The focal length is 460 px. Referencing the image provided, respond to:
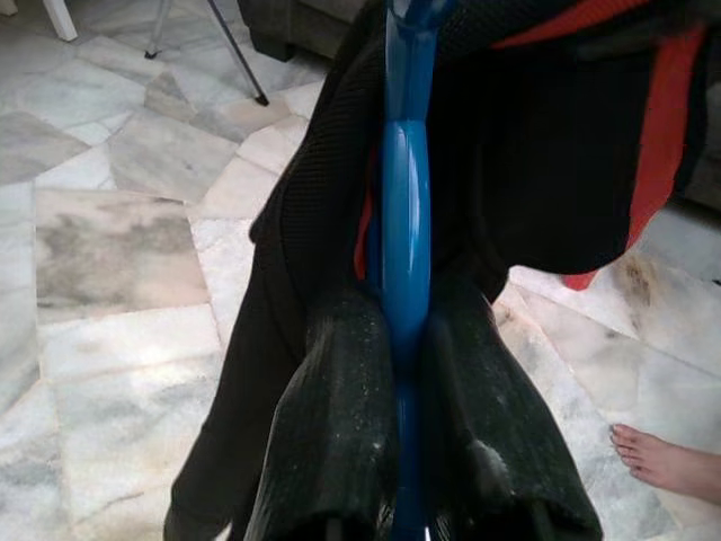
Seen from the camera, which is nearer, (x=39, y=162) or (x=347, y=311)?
(x=347, y=311)

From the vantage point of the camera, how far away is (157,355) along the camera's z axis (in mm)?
839

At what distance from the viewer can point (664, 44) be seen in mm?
107

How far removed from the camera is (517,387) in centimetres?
6.1

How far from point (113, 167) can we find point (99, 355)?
1.620 feet

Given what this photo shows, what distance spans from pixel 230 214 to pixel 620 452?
942 millimetres

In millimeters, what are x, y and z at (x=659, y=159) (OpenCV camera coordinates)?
(85, -32, 131)

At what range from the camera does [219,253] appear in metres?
0.98

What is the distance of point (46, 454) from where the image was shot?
2.375 ft

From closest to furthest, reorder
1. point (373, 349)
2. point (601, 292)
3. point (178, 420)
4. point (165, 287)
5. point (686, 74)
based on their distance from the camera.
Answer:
point (373, 349), point (686, 74), point (178, 420), point (165, 287), point (601, 292)

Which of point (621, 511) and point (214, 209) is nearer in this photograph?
point (621, 511)

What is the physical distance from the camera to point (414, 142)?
3.17 inches

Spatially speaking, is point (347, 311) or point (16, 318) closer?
point (347, 311)

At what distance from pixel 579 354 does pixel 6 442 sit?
3.540 feet

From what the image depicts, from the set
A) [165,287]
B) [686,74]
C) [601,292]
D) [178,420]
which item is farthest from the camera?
[601,292]

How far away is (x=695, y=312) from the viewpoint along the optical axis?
1107 millimetres

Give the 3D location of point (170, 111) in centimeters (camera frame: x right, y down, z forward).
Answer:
(-53.0, -43.2, 123.1)

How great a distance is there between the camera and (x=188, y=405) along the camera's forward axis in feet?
2.62

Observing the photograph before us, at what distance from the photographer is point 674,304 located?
111.3 centimetres

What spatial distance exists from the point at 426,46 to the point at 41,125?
1.38 meters

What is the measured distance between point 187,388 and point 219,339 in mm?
105

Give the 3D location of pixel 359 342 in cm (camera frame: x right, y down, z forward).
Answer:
(-0.1, 1.1, 6.8)

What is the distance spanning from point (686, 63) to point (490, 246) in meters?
0.07
